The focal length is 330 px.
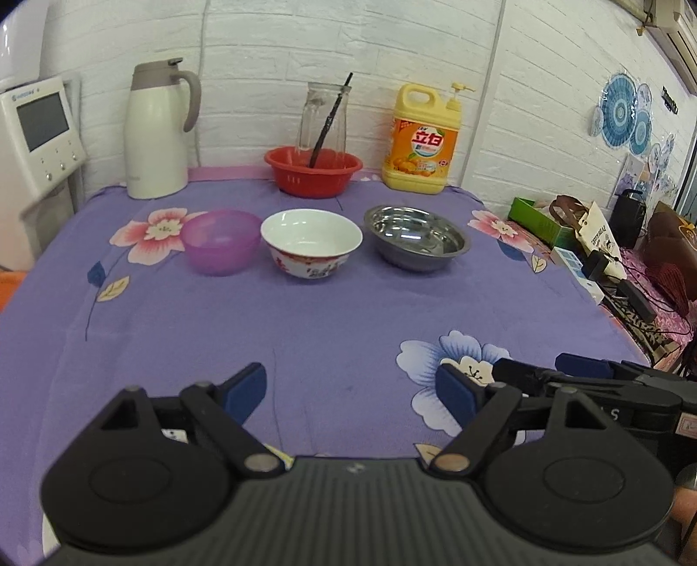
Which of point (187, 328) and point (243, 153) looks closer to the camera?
point (187, 328)

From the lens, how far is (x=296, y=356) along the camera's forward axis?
0.906 feet

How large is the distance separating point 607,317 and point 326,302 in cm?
44.1

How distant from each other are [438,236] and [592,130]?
3.031 ft

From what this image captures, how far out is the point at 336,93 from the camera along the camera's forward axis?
19.20 inches

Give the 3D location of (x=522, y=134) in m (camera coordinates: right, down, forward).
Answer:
(0.470, -0.448, 0.777)

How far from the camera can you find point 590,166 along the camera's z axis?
917mm

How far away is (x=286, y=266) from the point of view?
0.336m

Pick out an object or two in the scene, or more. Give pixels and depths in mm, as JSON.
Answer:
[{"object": "shallow steel basin", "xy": [416, 237], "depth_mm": 454}, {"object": "yellow detergent bottle", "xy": [422, 139], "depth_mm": 609}, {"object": "cream thermal carafe", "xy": [157, 131], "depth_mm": 428}, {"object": "red plastic basin", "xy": [314, 171], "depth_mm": 503}, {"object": "white ceramic bowl", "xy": [311, 244], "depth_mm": 398}, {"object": "purple floral tablecloth", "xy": [331, 322], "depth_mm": 318}]

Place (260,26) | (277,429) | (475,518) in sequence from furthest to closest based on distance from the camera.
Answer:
(260,26) > (277,429) > (475,518)

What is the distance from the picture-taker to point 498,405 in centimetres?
8.5

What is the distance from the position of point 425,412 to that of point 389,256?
0.679 ft

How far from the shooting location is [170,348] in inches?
9.89

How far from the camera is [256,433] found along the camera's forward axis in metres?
0.210

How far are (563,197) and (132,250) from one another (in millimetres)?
1037

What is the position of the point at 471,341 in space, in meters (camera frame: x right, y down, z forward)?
(0.118, 0.055, 0.328)

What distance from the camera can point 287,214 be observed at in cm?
38.4

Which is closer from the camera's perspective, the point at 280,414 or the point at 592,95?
the point at 280,414
